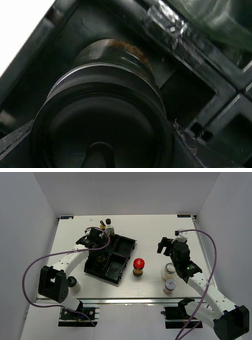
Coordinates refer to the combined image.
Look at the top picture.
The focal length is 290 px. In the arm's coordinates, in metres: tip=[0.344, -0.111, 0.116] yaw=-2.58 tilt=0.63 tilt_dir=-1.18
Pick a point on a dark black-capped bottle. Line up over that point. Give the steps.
Dark black-capped bottle: pixel (102, 144)
Where the gripper would land: (104, 127)
Error right in the picture ≈ -0.003 m
Error up in the picture ≈ 0.006 m (measured parallel to the ground, though from here the point appears below the landing spot)
Picture right, in the arm's axes = (cos(yaw), sin(yaw)) = (cos(-2.58), sin(-2.58)) = (-0.846, -0.533)
Picture up, in the arm's axes = (-sin(yaw), cos(yaw)) = (0.533, -0.846)
Move = error right × picture right + error up × picture up = -0.003 × (-0.846, -0.533) + 0.006 × (0.533, -0.846) = (0.006, -0.003) m
New position = tip + move = (0.344, -0.111) + (0.006, -0.003) = (0.350, -0.114) m
Length of the move = √(0.006² + (-0.003)²) = 0.007 m
Lined up before the move (within 0.02 m)? 0.007 < 0.02, so yes
